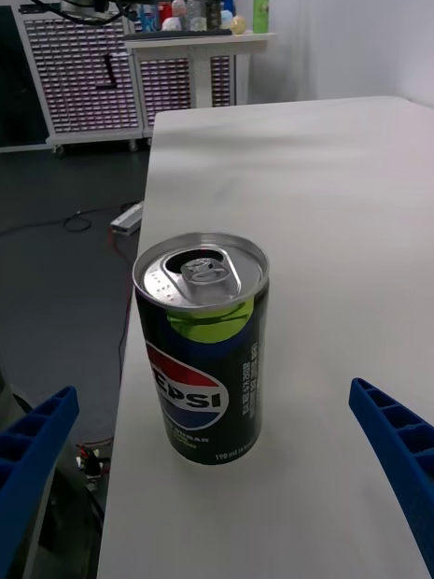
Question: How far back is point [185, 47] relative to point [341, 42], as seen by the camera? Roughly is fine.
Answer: 0.2 m

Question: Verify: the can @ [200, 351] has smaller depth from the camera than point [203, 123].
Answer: yes

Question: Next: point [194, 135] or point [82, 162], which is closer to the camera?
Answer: point [194, 135]

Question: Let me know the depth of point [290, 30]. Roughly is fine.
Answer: 1.6 m

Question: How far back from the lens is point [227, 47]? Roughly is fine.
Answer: 1.4 m

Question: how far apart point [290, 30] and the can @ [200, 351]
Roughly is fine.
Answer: 1.9 m

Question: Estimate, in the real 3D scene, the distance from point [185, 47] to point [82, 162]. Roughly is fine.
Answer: 1.9 m

